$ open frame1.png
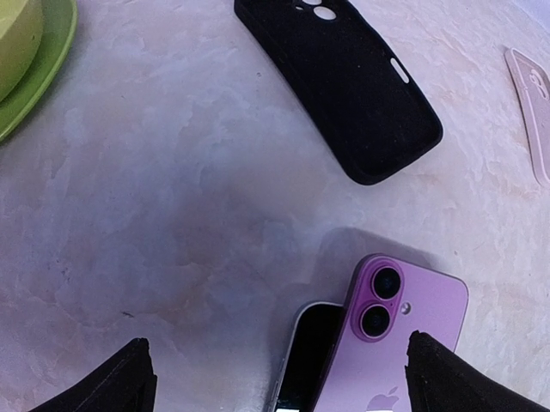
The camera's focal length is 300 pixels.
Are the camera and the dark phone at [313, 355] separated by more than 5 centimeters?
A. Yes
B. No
A
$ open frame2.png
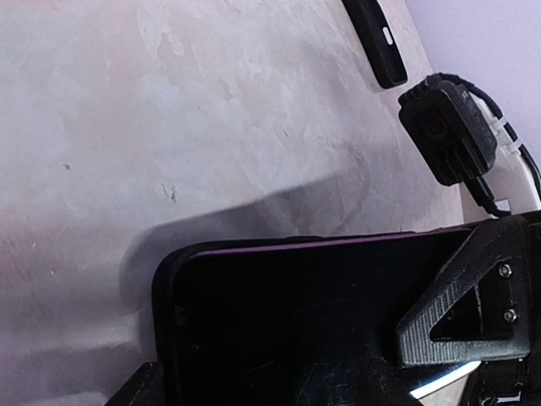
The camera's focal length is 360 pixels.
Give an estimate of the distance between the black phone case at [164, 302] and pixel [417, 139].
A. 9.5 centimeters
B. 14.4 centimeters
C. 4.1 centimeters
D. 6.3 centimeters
B
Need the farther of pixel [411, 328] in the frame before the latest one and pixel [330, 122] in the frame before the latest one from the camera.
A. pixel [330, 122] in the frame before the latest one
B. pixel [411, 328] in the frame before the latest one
A
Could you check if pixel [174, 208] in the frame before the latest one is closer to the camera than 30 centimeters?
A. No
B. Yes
B
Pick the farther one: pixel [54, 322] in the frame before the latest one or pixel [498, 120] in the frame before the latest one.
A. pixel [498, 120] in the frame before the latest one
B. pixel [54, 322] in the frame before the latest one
A
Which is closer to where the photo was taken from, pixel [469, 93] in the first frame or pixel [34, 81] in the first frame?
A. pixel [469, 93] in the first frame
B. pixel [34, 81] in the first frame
B
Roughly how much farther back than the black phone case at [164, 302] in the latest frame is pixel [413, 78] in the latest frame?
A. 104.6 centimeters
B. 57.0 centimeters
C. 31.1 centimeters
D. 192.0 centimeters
C
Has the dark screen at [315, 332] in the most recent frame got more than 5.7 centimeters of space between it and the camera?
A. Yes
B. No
A
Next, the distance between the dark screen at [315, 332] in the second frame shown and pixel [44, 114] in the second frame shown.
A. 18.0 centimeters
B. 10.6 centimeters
B
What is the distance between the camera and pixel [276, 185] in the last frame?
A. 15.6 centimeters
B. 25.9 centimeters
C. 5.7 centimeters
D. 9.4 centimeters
A
